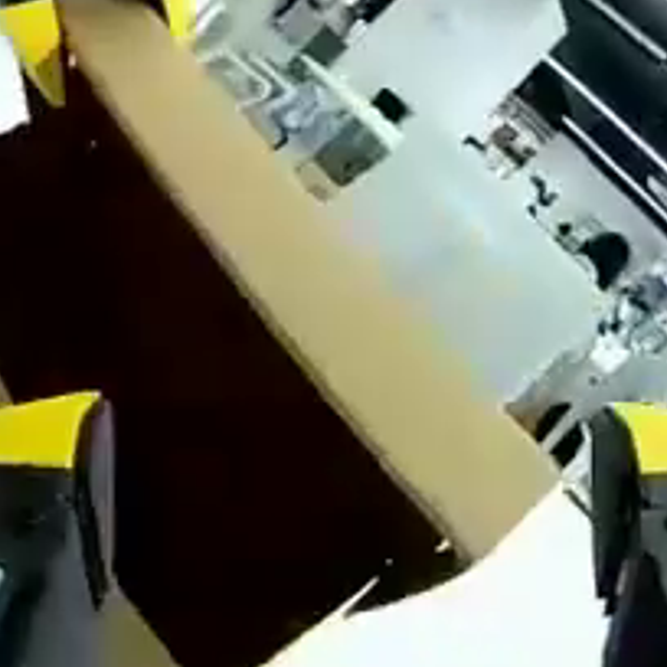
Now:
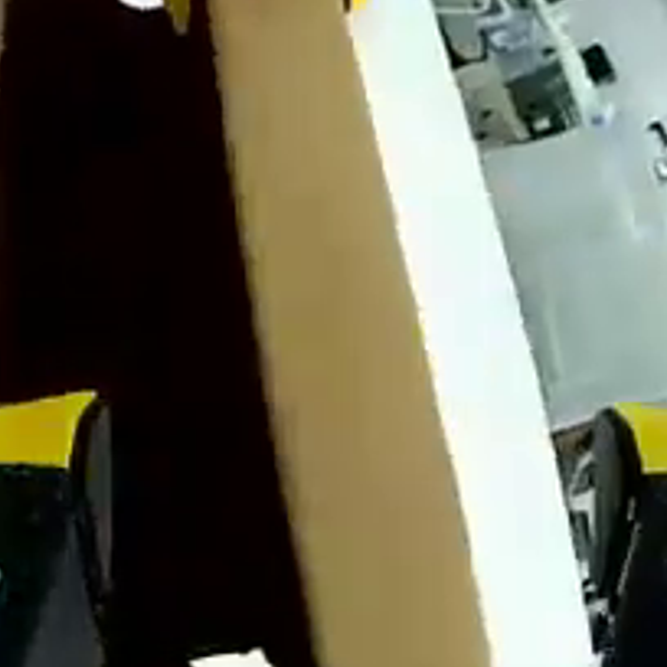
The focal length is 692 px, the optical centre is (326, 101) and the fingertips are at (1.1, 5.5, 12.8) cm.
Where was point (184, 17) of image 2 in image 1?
[60, 92]
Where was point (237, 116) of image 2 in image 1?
[152, 145]
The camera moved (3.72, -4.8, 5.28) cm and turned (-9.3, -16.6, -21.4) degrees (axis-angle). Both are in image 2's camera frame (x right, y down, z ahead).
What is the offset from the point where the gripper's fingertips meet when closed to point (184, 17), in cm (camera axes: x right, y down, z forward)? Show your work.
In image 1: (60, 92)
Lens distortion: too large to triangulate
Depth ≈ 21.5 cm
Right of the camera = (x − centre x) × depth / focal length = (184 − 326) × 21.5 / 692 = -4.4 cm
Down from the camera = (y − centre y) × depth / focal length = (17 − 101) × 21.5 / 692 = -2.6 cm
Offset = (right, down, depth) − fingertips = (-4.4, -2.6, 21.5) − (1.1, 5.5, 12.8) = (-5.5, -8.1, 8.7) cm
Between the fingers? no
